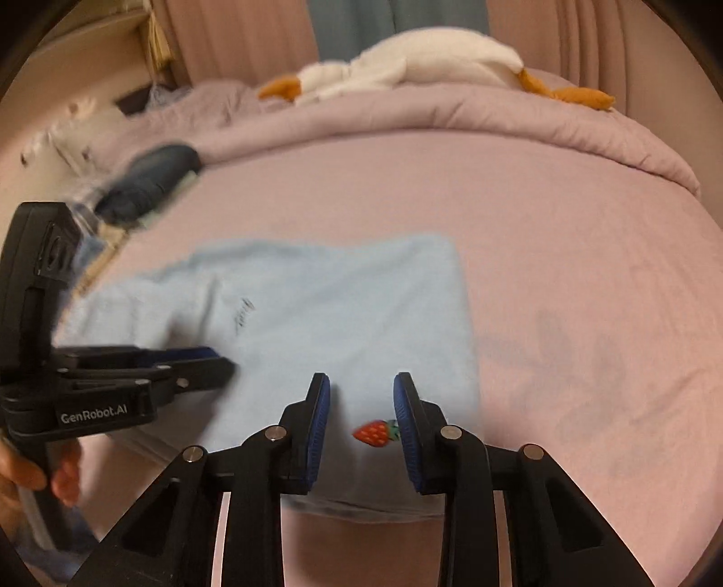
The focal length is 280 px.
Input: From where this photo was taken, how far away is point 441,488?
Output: 2.6 in
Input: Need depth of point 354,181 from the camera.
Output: 12.8 in
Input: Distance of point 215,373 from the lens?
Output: 6.1 in
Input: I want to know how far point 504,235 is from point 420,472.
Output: 8.5 in
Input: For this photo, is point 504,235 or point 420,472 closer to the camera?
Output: point 420,472
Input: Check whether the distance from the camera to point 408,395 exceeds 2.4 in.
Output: yes
